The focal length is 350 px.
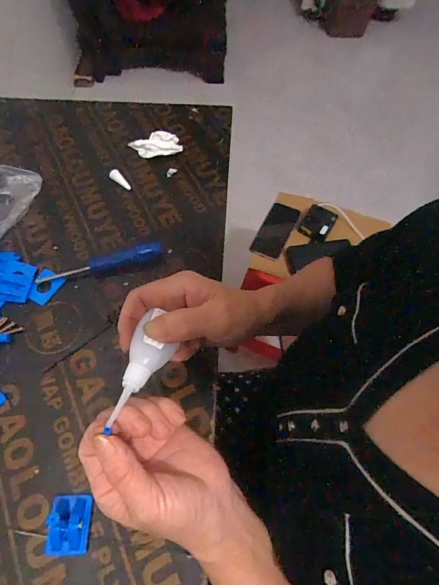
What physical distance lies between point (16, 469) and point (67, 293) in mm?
189

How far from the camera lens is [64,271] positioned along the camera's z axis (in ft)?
1.41

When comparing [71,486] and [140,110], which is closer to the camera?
[71,486]

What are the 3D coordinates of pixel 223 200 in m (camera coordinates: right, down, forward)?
(0.006, -0.128, 0.485)

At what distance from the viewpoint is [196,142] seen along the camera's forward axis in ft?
1.74

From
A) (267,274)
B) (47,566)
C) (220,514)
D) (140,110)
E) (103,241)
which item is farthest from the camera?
(267,274)

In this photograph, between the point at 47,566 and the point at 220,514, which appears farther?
the point at 47,566

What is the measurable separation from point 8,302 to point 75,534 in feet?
0.84

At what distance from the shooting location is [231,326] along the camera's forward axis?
0.911ft

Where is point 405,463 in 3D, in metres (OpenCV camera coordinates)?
(0.111, 0.102, 0.208)

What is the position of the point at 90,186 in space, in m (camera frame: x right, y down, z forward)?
(-0.183, -0.150, 0.495)

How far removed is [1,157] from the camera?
0.52 meters

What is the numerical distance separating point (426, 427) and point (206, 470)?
0.518ft

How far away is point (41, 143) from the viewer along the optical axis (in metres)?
0.54

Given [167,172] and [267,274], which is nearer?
[167,172]

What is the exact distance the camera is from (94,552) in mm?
301

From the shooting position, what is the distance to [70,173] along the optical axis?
50.8 cm

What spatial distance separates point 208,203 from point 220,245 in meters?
0.07

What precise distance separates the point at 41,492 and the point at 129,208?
34.2 centimetres

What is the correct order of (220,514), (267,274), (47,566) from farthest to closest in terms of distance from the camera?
(267,274)
(47,566)
(220,514)

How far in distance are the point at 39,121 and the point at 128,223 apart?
0.844 feet

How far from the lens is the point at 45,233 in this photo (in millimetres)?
458

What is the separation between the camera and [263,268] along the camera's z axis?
2.698 ft
